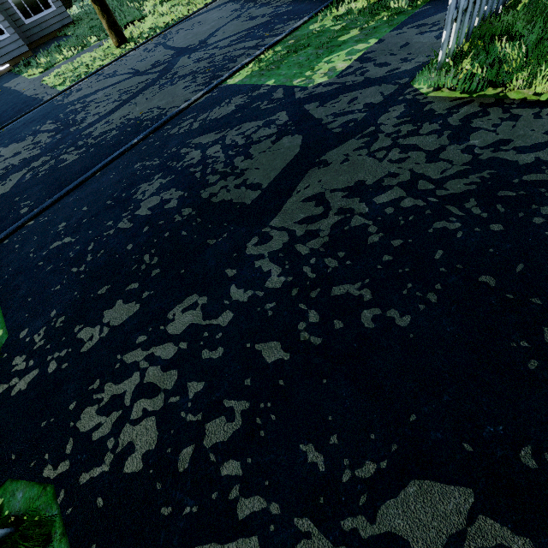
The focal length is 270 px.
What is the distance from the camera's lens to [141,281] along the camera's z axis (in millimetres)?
2947

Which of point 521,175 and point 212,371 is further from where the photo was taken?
point 521,175

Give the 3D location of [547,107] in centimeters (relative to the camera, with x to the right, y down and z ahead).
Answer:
(270, -164, 271)

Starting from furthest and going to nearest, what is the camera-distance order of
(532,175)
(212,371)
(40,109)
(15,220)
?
(40,109), (15,220), (532,175), (212,371)

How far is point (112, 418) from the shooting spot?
2.14m

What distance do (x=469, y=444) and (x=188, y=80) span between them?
824 cm

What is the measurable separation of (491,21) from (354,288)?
13.5 ft

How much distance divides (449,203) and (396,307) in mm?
1141

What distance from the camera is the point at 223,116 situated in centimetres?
480

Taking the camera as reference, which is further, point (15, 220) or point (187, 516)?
point (15, 220)

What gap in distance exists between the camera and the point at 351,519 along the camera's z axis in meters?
1.41

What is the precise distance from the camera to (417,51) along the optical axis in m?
4.20

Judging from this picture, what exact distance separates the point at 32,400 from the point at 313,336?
2.58 meters

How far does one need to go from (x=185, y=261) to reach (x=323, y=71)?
4209 millimetres

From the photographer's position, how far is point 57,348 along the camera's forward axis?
2.72m

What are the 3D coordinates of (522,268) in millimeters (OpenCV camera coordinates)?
(1712, -38, 1886)

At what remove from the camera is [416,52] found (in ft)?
13.8

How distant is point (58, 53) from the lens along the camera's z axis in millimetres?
12711

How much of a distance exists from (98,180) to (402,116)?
4.91m

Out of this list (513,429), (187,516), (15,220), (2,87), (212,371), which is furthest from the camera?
(2,87)

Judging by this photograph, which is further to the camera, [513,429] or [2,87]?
[2,87]

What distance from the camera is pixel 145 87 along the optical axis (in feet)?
23.5

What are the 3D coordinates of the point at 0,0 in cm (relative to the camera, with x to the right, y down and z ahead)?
(-1498, -1498, 1501)
